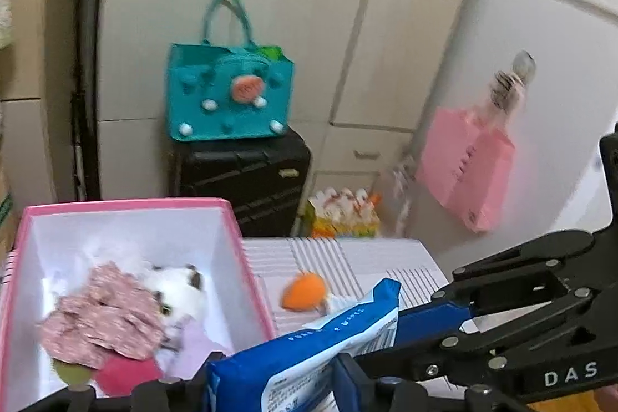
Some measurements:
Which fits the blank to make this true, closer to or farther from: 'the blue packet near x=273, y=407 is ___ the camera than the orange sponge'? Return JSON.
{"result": "closer to"}
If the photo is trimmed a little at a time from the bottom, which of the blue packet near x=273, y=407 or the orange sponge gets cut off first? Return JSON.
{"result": "the blue packet"}
